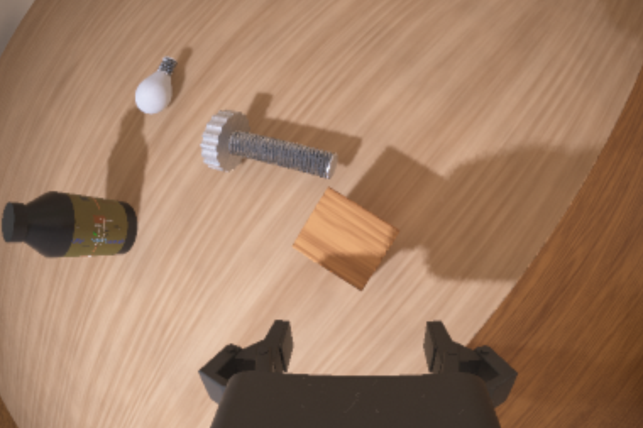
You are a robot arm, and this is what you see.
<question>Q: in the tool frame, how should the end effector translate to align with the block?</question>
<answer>7 millimetres left and 32 millimetres up.</answer>
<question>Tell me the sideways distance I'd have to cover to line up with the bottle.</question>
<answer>It comes to 224 millimetres left.</answer>
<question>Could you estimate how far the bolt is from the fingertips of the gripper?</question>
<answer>Estimated at 143 millimetres.</answer>
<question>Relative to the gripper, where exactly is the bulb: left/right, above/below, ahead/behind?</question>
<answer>185 millimetres left, 141 millimetres up and 141 millimetres forward to get there.</answer>
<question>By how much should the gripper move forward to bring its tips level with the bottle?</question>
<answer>Approximately 45 millimetres.</answer>
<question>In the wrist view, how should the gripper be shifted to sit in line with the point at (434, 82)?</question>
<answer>Needs 61 millimetres right and 128 millimetres up to point at the point at (434, 82).</answer>
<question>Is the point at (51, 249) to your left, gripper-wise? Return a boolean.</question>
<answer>true</answer>
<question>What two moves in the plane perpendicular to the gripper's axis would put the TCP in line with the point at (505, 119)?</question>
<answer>It needs 119 millimetres right and 102 millimetres up.</answer>
